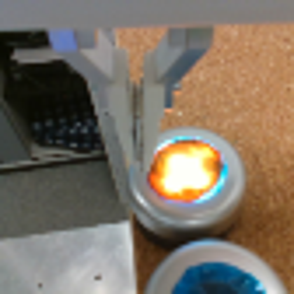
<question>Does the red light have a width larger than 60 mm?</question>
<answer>No</answer>
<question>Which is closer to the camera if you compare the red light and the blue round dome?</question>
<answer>blue round dome</answer>
